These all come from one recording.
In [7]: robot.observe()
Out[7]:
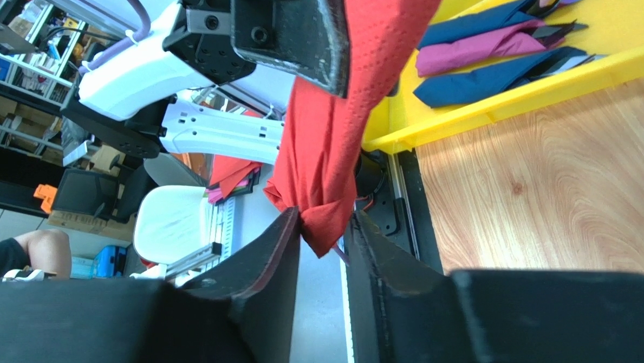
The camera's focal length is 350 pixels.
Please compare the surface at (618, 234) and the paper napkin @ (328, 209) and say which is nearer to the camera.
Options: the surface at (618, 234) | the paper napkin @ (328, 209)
the paper napkin @ (328, 209)

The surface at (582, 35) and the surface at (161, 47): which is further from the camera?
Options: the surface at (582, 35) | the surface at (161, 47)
the surface at (582, 35)

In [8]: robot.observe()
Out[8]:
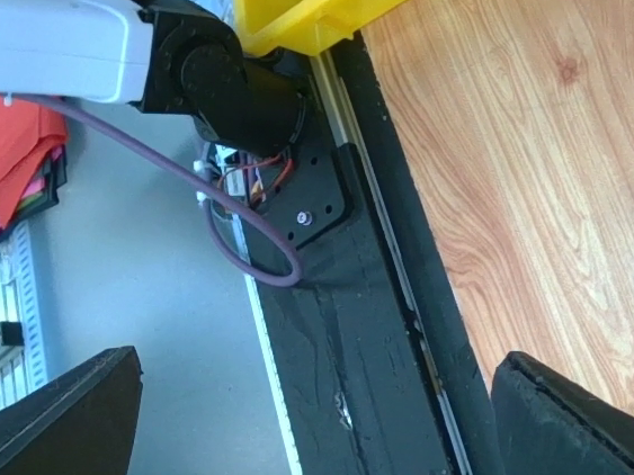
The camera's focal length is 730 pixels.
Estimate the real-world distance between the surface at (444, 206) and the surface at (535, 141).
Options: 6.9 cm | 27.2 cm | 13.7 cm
6.9 cm

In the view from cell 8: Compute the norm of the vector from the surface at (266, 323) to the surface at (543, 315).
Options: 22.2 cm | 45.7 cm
22.2 cm

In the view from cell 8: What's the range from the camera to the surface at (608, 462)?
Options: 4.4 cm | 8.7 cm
8.7 cm

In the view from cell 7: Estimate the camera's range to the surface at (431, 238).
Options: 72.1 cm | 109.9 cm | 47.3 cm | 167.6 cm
47.3 cm

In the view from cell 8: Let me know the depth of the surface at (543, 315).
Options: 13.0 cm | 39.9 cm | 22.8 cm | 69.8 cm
39.9 cm

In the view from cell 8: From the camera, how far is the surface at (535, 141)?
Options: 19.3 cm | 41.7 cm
41.7 cm

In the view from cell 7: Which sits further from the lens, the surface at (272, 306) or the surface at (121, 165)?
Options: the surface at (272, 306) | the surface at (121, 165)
the surface at (121, 165)

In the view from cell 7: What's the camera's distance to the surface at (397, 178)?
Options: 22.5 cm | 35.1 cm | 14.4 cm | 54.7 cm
54.7 cm

